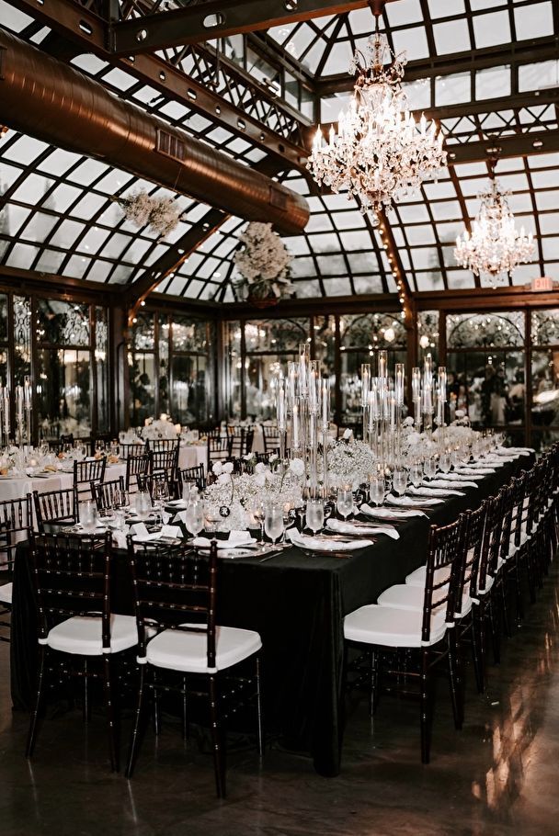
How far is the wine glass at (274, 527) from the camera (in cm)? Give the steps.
Endpoints: (273, 505), (273, 544)
Real span ≈ 20.6 cm
Span in the image = 544 − 505 = 39 px
Focal length ≈ 820 px
Depth = focal length × real span / span in the image = 820 × 20.6 / 39 = 433.1 cm
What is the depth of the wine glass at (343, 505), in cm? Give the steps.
Endpoints: (345, 486), (345, 519)
Real span ≈ 20.2 cm
Span in the image = 519 − 486 = 33 px
Depth = focal length × real span / span in the image = 820 × 20.2 / 33 = 501.9 cm
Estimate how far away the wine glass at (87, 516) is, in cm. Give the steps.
Endpoints: (88, 500), (87, 531)
Real span ≈ 17.8 cm
Span in the image = √((88 − 87)² + (531 − 500)²) = 31 px
Depth = focal length × real span / span in the image = 820 × 17.8 / 31 = 470.8 cm
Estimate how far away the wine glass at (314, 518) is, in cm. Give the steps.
Endpoints: (313, 499), (315, 534)
Real span ≈ 19.2 cm
Span in the image = √((315 − 313)² + (534 − 499)²) = 35 px
Depth = focal length × real span / span in the image = 820 × 19.2 / 35 = 449.8 cm
